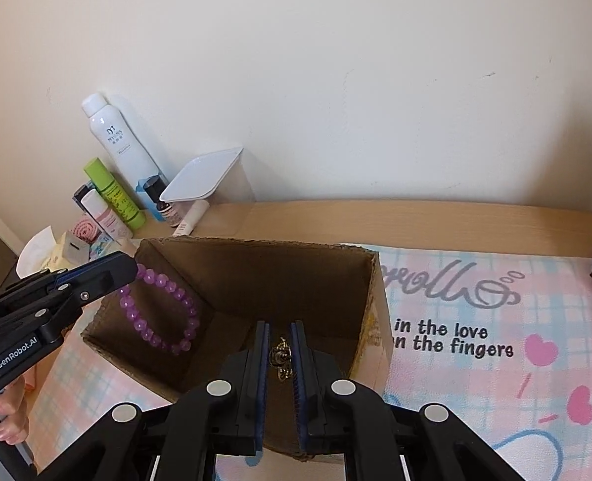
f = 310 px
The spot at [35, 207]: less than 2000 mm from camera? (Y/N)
Y

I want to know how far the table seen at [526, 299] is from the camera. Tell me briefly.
Close to 187 mm.

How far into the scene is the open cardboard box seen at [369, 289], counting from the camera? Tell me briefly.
The open cardboard box seen at [369, 289] sits about 118 mm away.

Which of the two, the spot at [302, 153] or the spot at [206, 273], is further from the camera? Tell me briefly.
The more distant is the spot at [302, 153].

